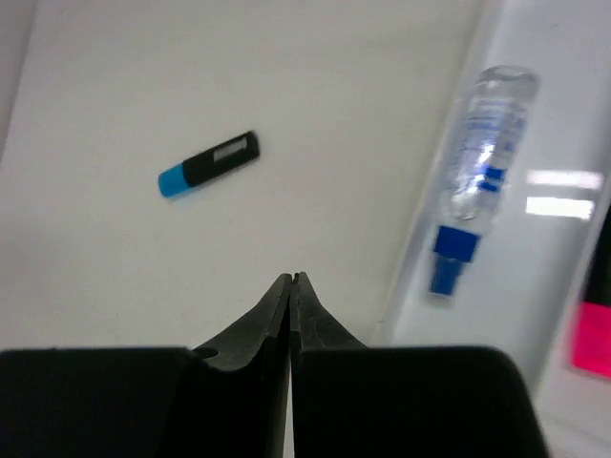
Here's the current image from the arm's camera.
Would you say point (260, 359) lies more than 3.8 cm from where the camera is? Yes
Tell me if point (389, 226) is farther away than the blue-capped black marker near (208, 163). No
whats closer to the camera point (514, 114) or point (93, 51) Point (514, 114)
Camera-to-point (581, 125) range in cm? 20.3 cm
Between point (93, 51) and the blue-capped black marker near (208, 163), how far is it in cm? 27.7 cm
